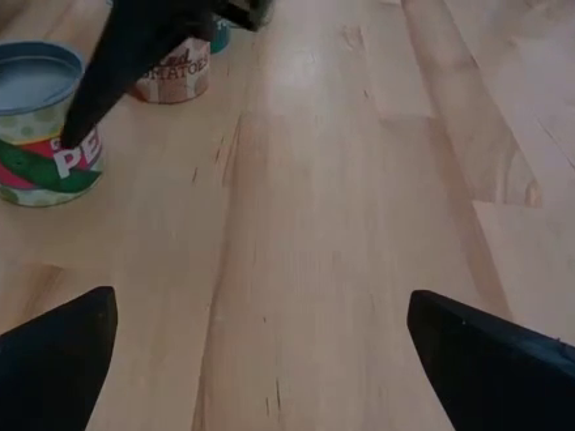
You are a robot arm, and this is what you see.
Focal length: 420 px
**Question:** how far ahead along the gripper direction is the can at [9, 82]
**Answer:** 12.2 cm

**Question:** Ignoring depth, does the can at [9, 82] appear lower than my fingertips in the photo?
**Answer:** nope

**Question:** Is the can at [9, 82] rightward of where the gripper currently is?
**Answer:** nope

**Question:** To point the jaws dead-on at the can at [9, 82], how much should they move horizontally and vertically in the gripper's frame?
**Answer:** left 12.0 cm / up 5.7 cm

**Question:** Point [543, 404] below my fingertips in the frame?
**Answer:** yep

